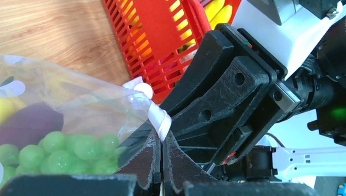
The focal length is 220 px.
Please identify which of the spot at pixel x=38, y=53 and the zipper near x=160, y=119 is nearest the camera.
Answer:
zipper near x=160, y=119
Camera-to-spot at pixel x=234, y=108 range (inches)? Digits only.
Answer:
6.0
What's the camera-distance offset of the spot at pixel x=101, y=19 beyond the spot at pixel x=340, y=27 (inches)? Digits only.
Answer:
12.6
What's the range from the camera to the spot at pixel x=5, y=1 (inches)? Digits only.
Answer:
14.5
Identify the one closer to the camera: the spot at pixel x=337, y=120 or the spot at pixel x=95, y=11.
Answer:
spot at pixel x=337, y=120
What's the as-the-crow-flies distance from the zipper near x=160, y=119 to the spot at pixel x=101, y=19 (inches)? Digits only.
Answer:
16.6
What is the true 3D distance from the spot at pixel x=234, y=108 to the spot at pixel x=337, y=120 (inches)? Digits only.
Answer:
5.1
